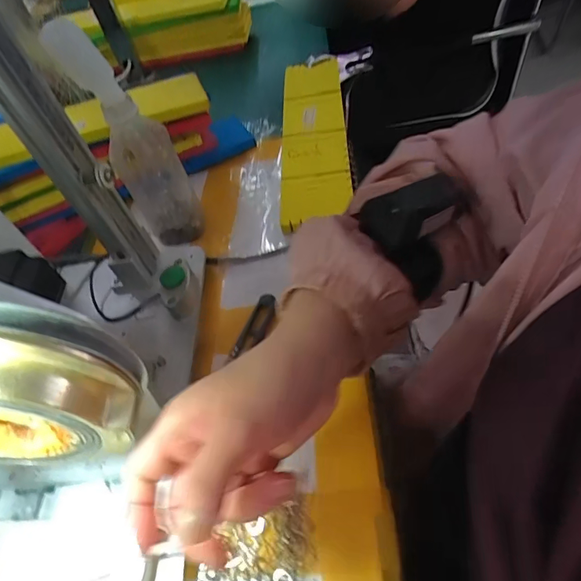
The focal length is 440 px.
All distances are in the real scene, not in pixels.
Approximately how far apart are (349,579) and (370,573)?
0.046ft

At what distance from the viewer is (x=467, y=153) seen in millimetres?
286

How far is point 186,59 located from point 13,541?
71.1 cm

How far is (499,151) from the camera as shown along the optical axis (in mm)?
264

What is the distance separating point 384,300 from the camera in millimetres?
250

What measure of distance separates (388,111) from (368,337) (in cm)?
97.4

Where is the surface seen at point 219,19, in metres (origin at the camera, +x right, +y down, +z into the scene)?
(-0.111, -0.422, 0.682)

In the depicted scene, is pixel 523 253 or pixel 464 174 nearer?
pixel 523 253

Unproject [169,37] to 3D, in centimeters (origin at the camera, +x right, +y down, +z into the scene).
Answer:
(-22.1, -46.1, 79.9)

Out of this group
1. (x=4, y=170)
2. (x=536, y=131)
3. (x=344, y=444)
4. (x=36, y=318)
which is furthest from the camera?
(x=4, y=170)

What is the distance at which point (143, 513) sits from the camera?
0.21m

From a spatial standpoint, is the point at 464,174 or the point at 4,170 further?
the point at 4,170

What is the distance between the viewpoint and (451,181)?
28.0 cm

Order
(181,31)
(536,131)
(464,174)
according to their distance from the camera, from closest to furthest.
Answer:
1. (536,131)
2. (464,174)
3. (181,31)

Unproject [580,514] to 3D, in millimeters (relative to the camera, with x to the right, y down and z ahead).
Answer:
(121, 93, 183)

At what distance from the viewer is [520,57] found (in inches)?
49.82

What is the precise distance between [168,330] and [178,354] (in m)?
0.03

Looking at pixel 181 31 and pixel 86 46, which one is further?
pixel 181 31

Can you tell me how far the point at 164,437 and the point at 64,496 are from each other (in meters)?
0.17

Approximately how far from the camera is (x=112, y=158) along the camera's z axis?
0.43 metres

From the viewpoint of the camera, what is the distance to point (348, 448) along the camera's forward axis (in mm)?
324

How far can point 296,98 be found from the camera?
58.5 cm

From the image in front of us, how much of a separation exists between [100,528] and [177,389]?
11.2 centimetres
